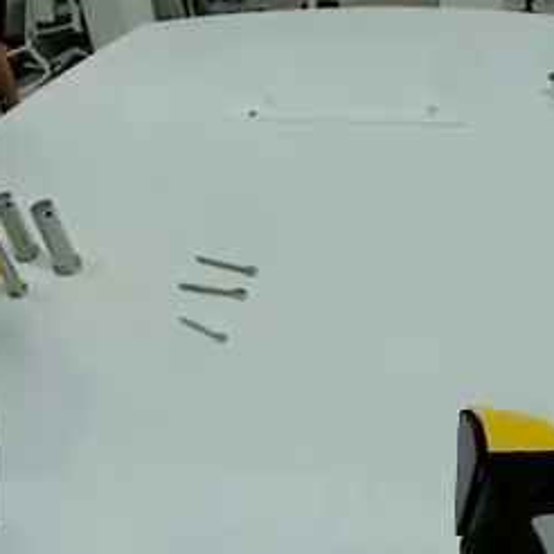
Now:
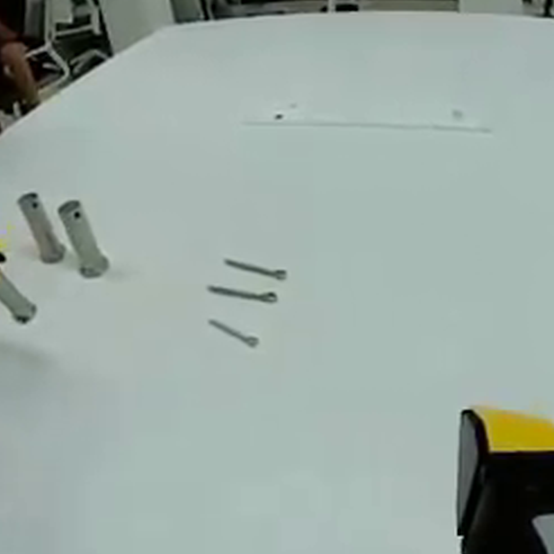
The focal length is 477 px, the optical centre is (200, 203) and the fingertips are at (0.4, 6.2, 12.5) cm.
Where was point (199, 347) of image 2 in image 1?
[175, 345]
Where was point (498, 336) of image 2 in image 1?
[479, 333]
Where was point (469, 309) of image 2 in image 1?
[447, 306]
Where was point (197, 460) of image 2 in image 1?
[171, 457]
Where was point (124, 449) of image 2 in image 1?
[101, 446]
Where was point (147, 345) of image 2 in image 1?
[121, 343]
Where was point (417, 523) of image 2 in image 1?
[401, 524]
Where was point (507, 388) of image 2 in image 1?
[490, 386]
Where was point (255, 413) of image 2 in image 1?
[228, 410]
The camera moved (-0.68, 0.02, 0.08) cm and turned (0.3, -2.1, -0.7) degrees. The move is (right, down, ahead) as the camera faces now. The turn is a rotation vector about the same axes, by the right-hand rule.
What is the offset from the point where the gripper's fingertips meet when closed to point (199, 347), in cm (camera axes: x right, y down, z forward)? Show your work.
In image 1: (175, 345)
Lens distortion: small
Corrected for the turn = (175, 345) rotated by (-0.3, 2.1, 0.7) degrees = (191, 347)
Disparity in x = 191 - 199 = -8 px, too small to triangulate
Depth by eye ~ 30.7 cm
Right of the camera ~ -0.1 cm
Down from the camera ~ 9.6 cm
Offset = (right, down, depth) - fingertips = (-0.1, 9.6, 30.7) - (0.4, 6.2, 12.5) = (-0.5, 3.4, 18.2) cm
Would the fingertips close on that exact spot? no
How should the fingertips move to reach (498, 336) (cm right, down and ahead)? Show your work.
In image 1: (479, 333)
Lens distortion: too large to triangulate
Depth by eye ~ 25.3 cm
Right of the camera ~ 19.0 cm
Down from the camera ~ 8.5 cm
Offset = (right, down, depth) - fingertips = (19.0, 8.5, 25.3) - (0.4, 6.2, 12.5) = (18.6, 2.3, 12.8) cm
Would the fingertips close on that exact spot? no
